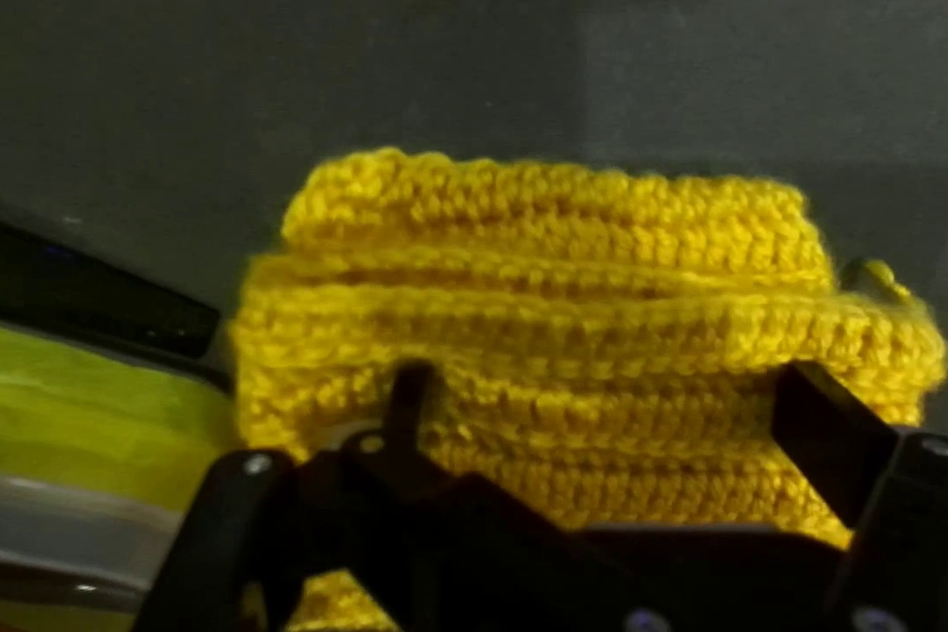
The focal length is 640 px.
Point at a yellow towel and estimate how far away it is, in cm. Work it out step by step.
Position in the image: (557, 333)
Endpoints: (233, 316), (946, 375)
Size in pixels = sqrt((946 - 233)**2 + (375 - 316)**2) = 715 px
Actual size ~ 17.2 cm
Depth = focal length * actual size / size in pixels = 640 * 17.2 / 715 = 15.4 cm
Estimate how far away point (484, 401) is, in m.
0.14
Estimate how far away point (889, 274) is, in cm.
17.8
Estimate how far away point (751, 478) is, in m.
0.16
